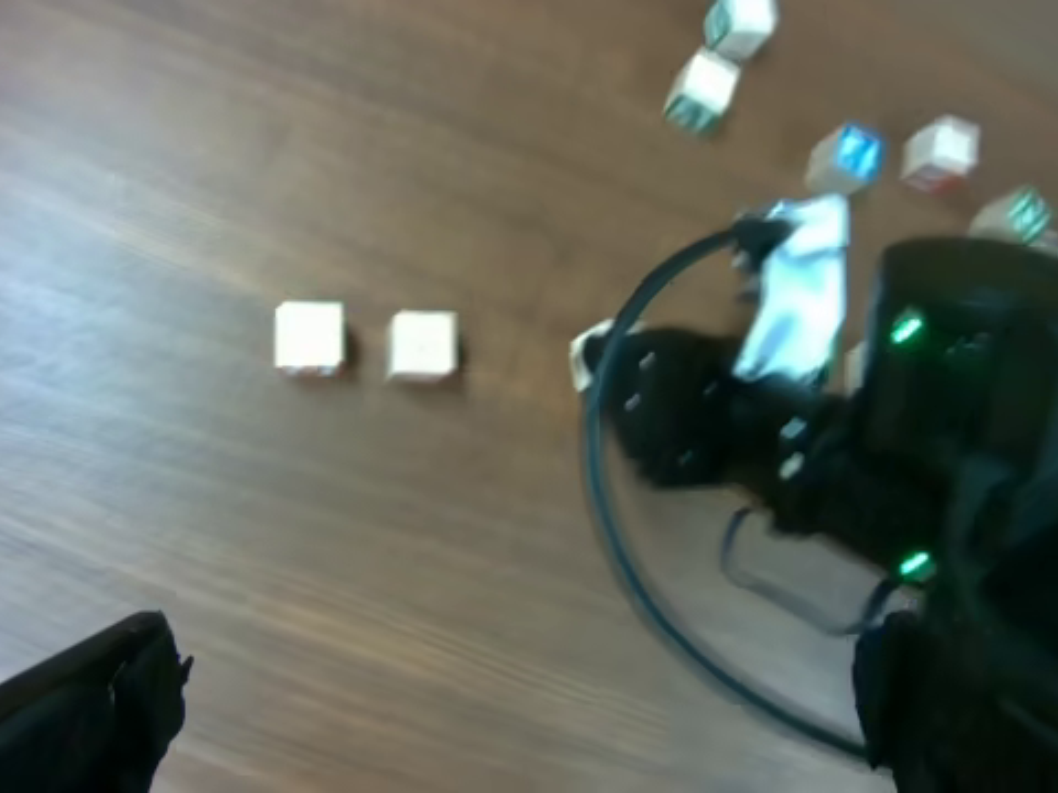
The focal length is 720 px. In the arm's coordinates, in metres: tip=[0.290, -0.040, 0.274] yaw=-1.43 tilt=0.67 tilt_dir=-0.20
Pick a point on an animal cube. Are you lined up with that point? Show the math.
Animal cube: at (845, 164)
Going straight down, the gripper lands at: (388, 552)
Offset right in the picture ≈ 0.274 m
Offset up in the picture ≈ 0.241 m
Picture right, in the arm's axes = (cos(yaw), sin(yaw)) = (cos(-1.43), sin(-1.43)) = (0.140, -0.990)
Picture up, in the arm's axes = (-sin(yaw), cos(yaw)) = (0.990, 0.140)
Move = offset right * picture right + offset up * picture up = 0.274 * (0.140, -0.990) + 0.241 * (0.990, 0.140) = (0.277, -0.238) m
New position = tip + move = (0.290, -0.040) + (0.277, -0.238) = (0.567, -0.278) m
Distance to move = sqrt(0.277^2 + (-0.238)^2) = 0.365 m
Lined up (within 0.02 m)? 0.365 >= 0.02, so no
